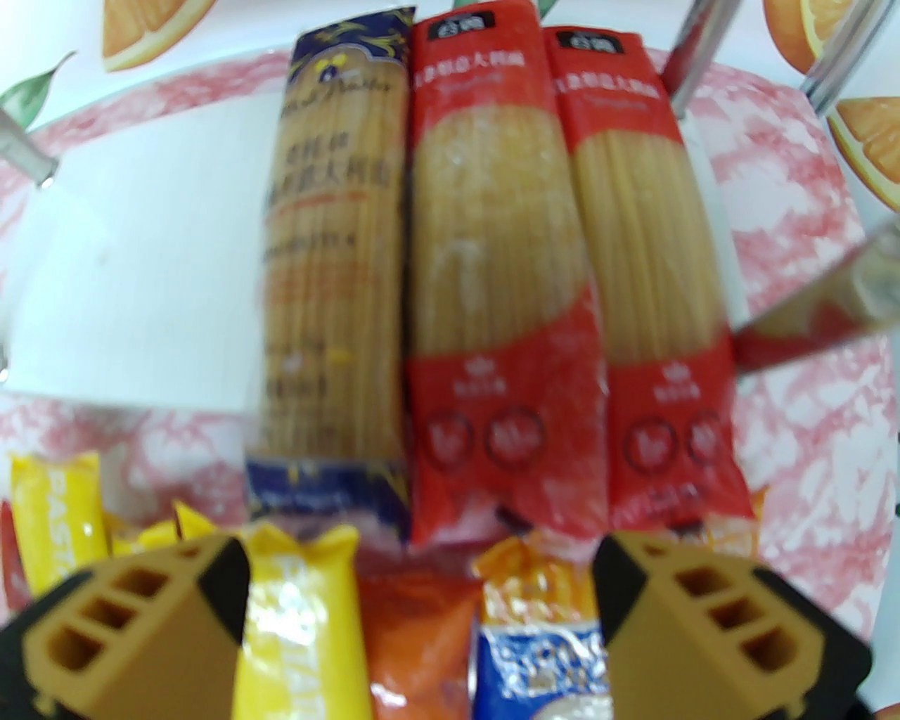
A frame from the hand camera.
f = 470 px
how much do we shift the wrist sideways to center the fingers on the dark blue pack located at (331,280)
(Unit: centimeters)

Should be 3.7 cm to the left.

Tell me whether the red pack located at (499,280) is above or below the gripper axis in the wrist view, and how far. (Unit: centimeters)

Should be 2.6 cm up.

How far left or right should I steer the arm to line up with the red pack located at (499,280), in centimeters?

My estimate is 2.7 cm to the right.

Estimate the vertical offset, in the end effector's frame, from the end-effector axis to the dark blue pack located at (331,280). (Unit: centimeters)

It's 2.4 cm up in the gripper's frame.

